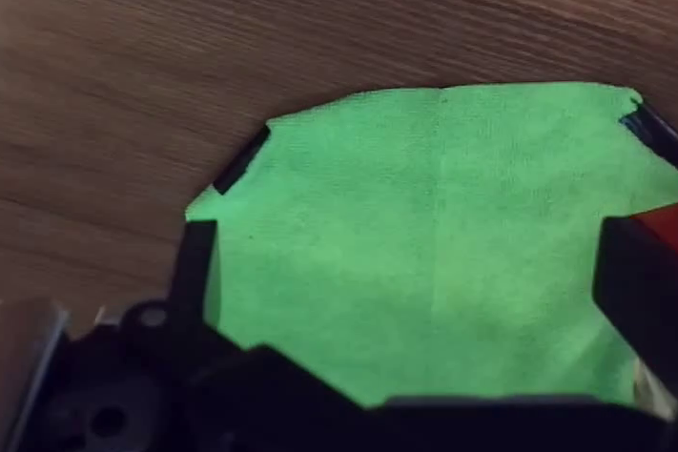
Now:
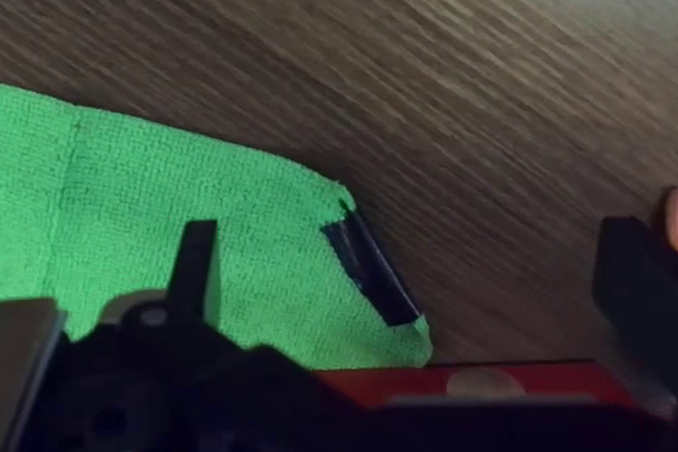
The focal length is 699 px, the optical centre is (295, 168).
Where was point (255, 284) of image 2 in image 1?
[579, 168]
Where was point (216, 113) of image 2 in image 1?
[531, 66]
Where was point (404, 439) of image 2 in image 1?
on the gripper
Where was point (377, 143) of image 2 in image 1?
[646, 54]
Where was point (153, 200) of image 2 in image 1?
[500, 133]
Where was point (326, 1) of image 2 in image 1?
out of view
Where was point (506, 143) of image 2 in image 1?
out of view
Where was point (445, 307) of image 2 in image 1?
out of view
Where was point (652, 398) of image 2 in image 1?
out of view
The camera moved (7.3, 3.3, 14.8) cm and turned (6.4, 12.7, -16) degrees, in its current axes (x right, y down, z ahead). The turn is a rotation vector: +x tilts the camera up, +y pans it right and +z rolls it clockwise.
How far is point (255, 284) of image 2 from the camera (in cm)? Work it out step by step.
In image 1: (579, 168)
Lens distortion: small
Without the rotation = (579, 168) rotated by (-6.4, -12.7, 16) degrees = (394, 297)
Disparity in x = 394 - 255 = 139 px
Pixels from centre = 394 - 295 = 99 px
Depth = (focal length × move right - pixels from centre × move ahead) / disparity = (699 × 7.3 - 99 × 14.8) / 139 = (5102.7 - 1465.2) / 139 = 3637.5 / 139 = 26.2 cm
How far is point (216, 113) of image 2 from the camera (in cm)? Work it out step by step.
In image 1: (531, 66)
Lens distortion: small
Without the rotation = (531, 66) rotated by (-6.4, -12.7, 16) degrees = (376, 191)
Disparity in x = 376 - 216 = 160 px
Pixels from centre = 376 - 295 = 81 px
Depth = (focal length × move right - pixels from centre × move ahead) / disparity = (699 × 7.3 - 81 × 14.8) / 160 = (5102.7 - 1198.8) / 160 = 3903.9 / 160 = 24.4 cm
